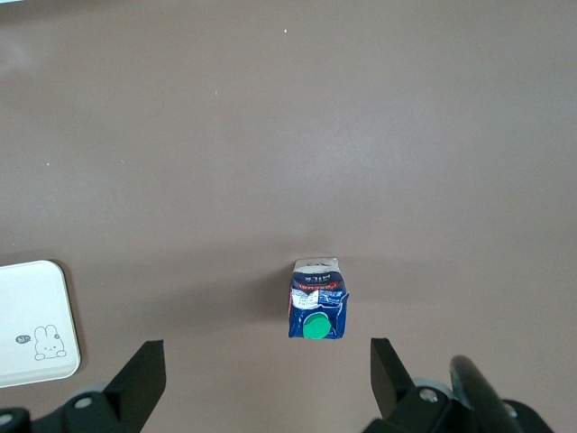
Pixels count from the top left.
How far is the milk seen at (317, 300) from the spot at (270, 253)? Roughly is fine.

206 mm

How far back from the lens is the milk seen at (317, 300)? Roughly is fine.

425 mm

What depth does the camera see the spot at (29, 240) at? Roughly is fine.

625 mm

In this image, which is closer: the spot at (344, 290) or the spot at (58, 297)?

The spot at (344, 290)

